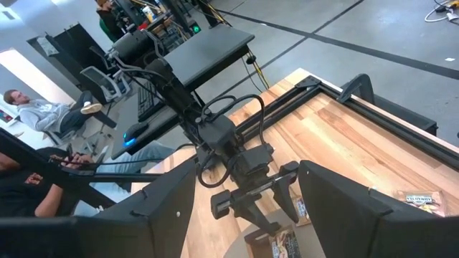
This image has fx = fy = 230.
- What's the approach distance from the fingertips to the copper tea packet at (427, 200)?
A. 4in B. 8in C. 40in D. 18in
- B.
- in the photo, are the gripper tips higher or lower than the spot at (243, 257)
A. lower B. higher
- B.
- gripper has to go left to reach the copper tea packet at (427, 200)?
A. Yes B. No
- B.
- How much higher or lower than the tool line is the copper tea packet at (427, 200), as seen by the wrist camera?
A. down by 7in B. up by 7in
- A.
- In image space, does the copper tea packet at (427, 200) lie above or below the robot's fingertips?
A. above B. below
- B.
